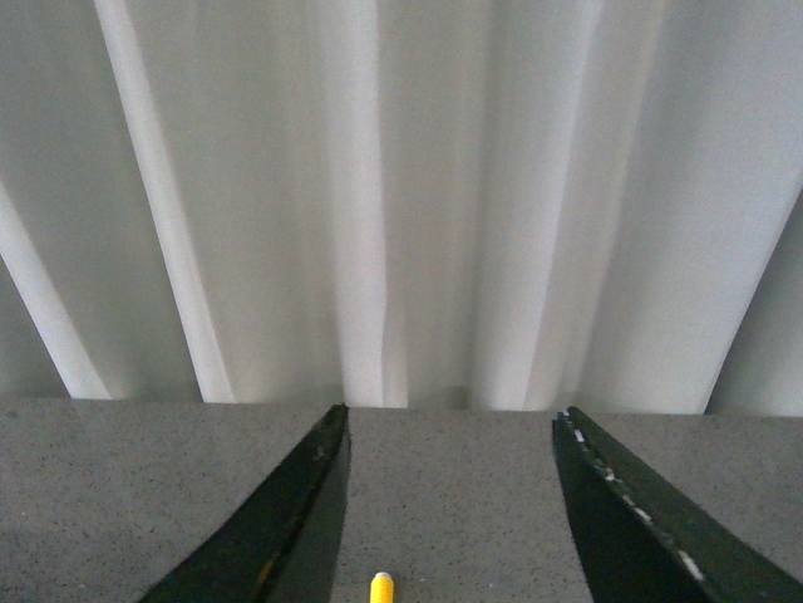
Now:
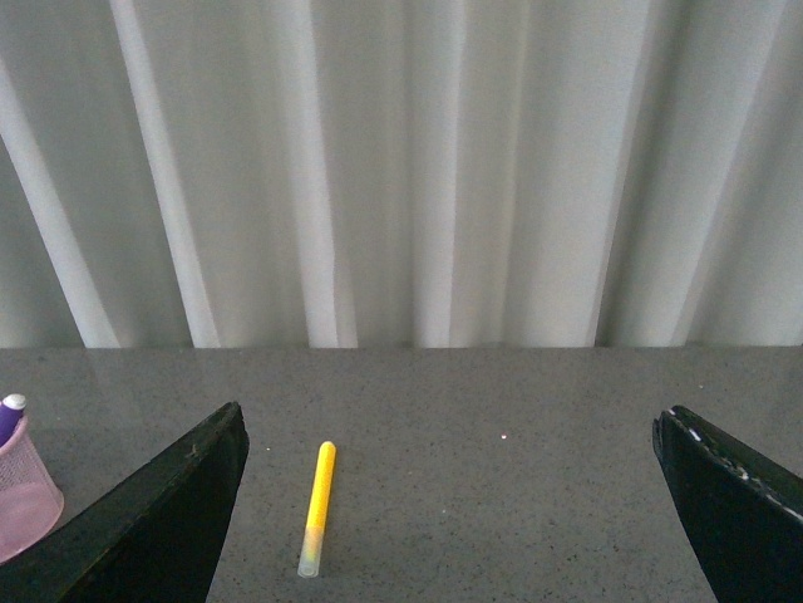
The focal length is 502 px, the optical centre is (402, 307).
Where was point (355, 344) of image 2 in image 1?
[404, 404]
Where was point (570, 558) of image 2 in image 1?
out of view
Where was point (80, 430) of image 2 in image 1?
[52, 533]
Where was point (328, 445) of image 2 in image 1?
[382, 578]
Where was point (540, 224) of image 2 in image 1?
[656, 262]
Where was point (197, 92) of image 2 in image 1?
[204, 81]
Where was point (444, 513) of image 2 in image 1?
out of view
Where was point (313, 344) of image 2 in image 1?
[349, 400]
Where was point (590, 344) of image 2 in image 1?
[702, 410]
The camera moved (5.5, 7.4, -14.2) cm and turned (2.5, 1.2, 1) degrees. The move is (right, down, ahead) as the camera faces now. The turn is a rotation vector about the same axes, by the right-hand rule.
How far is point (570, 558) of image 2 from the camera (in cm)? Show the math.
Match in image 1: out of view, so can't triangulate
Depth by eye ~ 38.7 cm
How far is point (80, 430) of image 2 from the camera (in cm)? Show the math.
Match in image 1: (52, 533)
Lens distortion: small
Corrected for the turn = (52, 533) rotated by (-2.5, -1.2, -1) degrees = (33, 570)
Disparity in y = 570 - 430 = 140 px
Pixels from centre = 570 - 307 = 263 px
Depth = (focal length * move down - pixels from centre * move ahead) / disparity = (502 * 7.4 - 263 * (-14.2)) / 140 = (3714.8 - (-3734.6)) / 140 = 7449.4 / 140 = 53.2 cm
